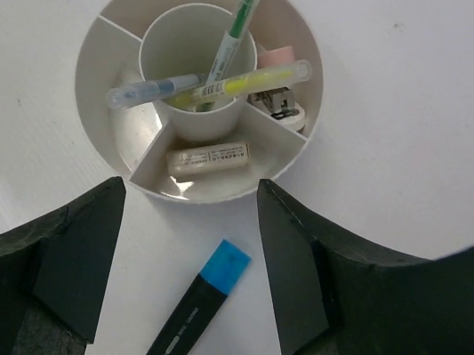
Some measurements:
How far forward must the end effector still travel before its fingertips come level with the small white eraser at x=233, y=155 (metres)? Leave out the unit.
0.060

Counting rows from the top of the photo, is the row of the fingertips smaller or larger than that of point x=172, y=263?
Smaller.

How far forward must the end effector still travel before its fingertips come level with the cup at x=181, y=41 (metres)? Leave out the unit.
0.093

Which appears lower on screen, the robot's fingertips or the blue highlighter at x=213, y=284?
The blue highlighter at x=213, y=284.

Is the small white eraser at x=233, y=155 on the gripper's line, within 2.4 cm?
No.

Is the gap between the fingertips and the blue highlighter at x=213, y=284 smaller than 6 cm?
No.

